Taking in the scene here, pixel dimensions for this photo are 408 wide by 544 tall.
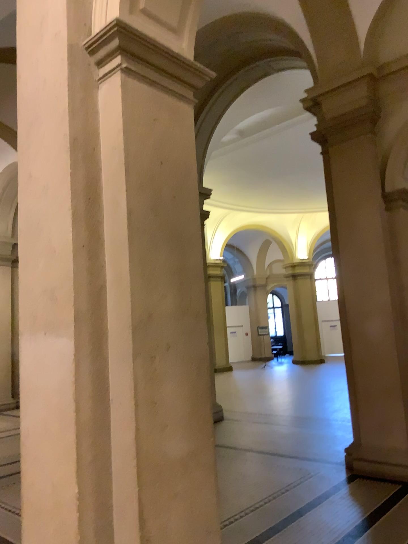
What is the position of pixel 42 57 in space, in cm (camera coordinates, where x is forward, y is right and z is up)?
(245, -87, 113)

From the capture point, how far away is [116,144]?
2.26 metres

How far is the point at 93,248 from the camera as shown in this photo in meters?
2.17

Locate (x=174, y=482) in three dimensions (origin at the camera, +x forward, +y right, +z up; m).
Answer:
(2.13, -0.14, -1.02)

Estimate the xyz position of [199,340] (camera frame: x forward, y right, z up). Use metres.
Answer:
(2.38, -0.02, -0.39)

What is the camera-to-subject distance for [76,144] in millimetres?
2234

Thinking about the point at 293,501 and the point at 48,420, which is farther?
the point at 293,501

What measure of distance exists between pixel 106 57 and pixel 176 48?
1.45 ft

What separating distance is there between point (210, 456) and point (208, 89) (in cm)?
208

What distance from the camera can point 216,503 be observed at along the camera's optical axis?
233 centimetres

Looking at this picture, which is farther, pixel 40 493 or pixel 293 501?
pixel 293 501

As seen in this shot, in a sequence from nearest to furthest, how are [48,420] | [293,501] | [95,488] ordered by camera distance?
[95,488], [48,420], [293,501]

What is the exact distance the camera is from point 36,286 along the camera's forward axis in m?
2.30

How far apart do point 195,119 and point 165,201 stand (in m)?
0.63

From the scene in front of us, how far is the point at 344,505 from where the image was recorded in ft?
13.5

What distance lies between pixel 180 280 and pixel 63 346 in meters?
0.66

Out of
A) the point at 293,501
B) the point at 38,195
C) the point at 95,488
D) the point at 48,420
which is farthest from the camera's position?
the point at 293,501

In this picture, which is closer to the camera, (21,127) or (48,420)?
(48,420)

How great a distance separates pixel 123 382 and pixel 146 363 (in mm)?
154

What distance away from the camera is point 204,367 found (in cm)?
239

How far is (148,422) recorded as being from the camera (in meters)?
2.07

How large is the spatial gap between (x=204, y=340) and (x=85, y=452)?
2.60 feet

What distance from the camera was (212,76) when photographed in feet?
8.82
